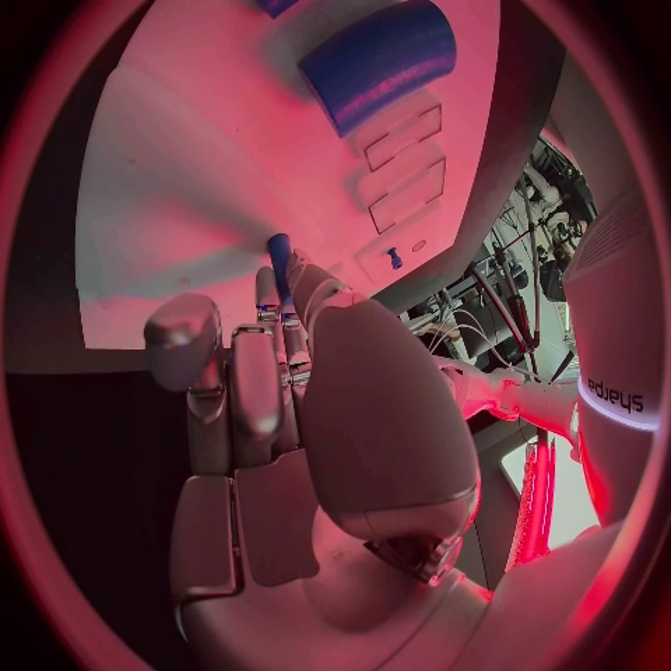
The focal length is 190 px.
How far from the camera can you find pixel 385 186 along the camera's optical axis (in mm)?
110

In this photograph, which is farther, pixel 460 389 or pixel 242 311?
pixel 460 389

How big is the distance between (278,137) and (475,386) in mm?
471

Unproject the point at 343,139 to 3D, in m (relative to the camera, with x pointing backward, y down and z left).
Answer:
(-0.086, -0.090, -0.008)

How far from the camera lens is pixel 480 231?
290mm

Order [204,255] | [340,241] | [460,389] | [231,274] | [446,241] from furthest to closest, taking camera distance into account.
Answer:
[460,389] → [446,241] → [340,241] → [231,274] → [204,255]

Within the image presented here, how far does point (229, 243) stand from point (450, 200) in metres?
0.23

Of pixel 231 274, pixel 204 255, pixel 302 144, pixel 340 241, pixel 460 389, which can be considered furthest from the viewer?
pixel 460 389

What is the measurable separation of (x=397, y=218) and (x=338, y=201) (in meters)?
0.05

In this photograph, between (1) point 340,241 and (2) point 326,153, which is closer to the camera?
(2) point 326,153

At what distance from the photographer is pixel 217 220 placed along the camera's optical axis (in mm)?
95

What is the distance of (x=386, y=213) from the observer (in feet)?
0.43

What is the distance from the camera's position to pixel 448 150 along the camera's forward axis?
0.11m

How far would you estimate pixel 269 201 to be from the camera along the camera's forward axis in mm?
104

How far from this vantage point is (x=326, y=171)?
102 millimetres

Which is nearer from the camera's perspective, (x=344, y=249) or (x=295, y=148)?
(x=295, y=148)

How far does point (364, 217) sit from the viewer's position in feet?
0.51

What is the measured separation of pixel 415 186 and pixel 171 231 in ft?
0.55

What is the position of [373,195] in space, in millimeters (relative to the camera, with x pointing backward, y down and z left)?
(-114, -77, -30)

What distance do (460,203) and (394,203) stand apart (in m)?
0.14

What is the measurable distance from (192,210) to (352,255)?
0.16m

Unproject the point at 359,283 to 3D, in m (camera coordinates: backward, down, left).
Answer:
(-0.270, -0.061, -0.044)

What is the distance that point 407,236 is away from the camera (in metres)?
0.20
